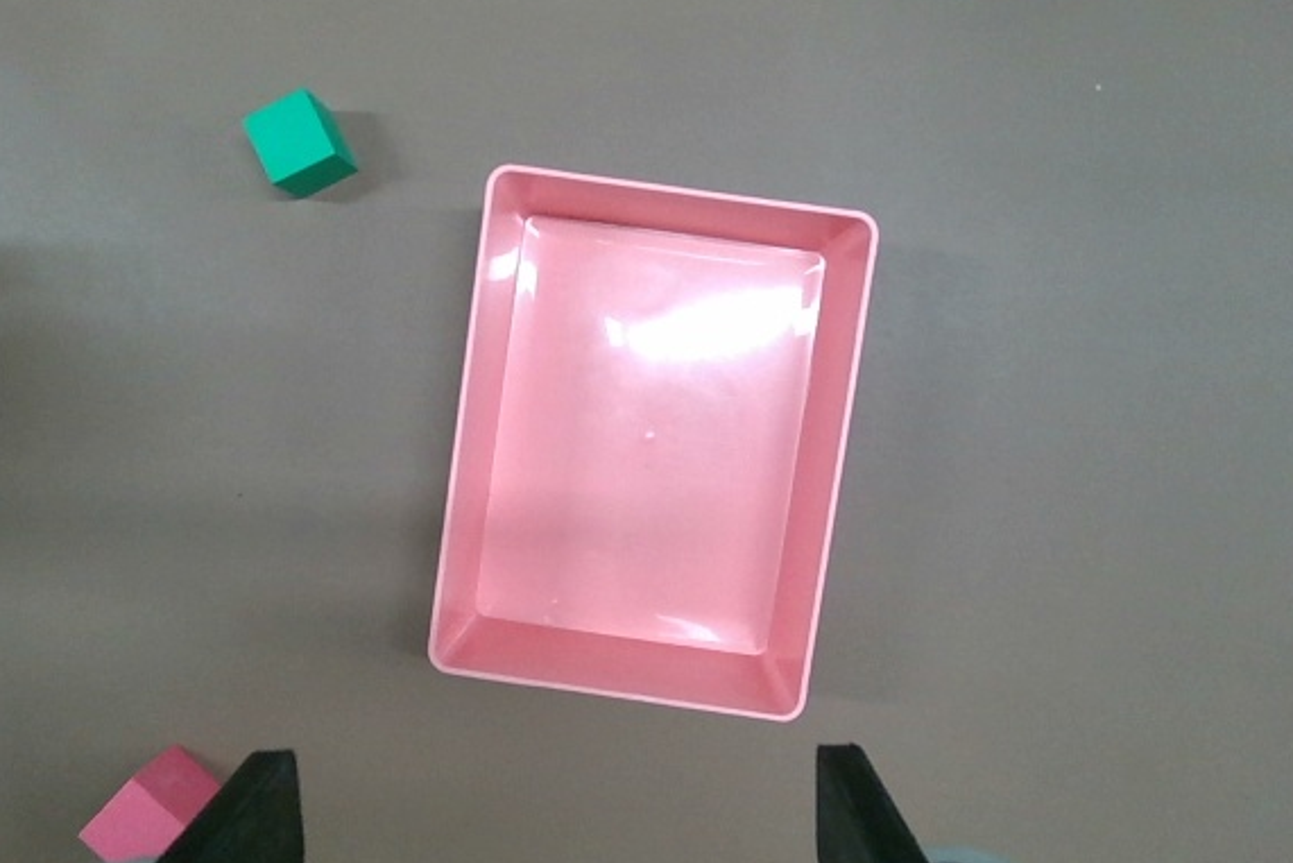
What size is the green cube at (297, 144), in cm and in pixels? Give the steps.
Real size ~ 5.6 cm
Edges: (261, 163), (336, 126)
Size in pixels = sqrt((336 - 261)**2 + (163 - 126)**2) = 84 px
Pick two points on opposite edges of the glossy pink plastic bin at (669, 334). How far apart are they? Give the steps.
Real size ~ 32.1 cm
Edges: (617, 693), (685, 190)
Size in pixels = sqrt((685 - 617)**2 + (693 - 190)**2) = 508 px
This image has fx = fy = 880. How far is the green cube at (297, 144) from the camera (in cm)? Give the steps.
Depth = focal length * real size / size in pixels = 880 * 5.6 / 84 = 58.7 cm
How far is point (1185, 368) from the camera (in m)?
0.621
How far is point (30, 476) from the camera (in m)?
0.658
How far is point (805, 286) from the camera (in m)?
0.623
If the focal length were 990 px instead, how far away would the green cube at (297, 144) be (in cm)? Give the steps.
Depth = focal length * real size / size in pixels = 990 * 5.6 / 84 = 66.0 cm
